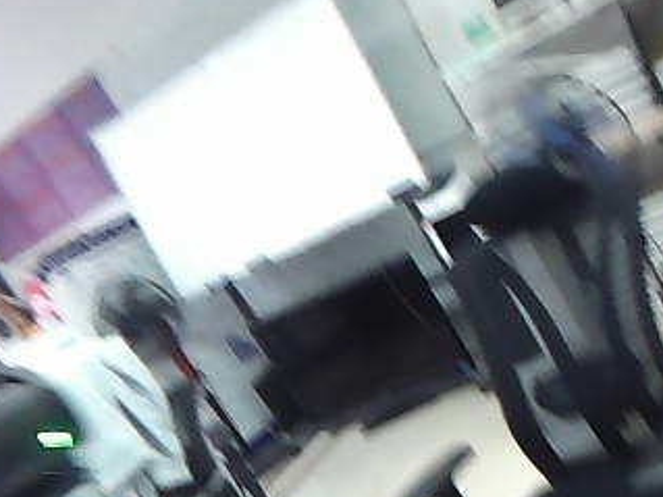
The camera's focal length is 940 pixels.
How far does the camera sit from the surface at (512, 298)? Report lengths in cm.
Approx. 198.8 cm
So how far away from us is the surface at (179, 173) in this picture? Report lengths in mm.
Approx. 4266 mm
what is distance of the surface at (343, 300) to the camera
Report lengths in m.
Approx. 4.327 m
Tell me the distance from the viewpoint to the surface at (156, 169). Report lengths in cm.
Approx. 431.6 cm
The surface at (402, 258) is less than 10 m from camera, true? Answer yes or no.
Yes
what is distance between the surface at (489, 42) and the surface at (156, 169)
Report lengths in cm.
Approx. 155.5 cm
